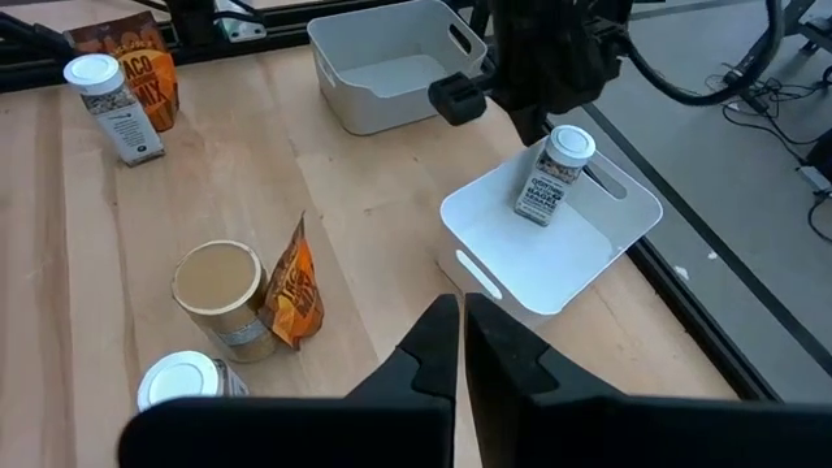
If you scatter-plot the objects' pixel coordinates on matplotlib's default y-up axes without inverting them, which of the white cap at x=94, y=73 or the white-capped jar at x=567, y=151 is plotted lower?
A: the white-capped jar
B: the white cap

B: the white cap

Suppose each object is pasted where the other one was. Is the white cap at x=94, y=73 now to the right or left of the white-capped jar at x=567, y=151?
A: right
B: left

A: right

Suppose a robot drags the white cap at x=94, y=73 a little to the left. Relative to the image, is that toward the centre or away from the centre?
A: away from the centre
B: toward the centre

A: away from the centre

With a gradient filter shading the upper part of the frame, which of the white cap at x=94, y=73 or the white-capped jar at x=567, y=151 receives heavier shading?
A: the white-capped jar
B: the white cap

B: the white cap

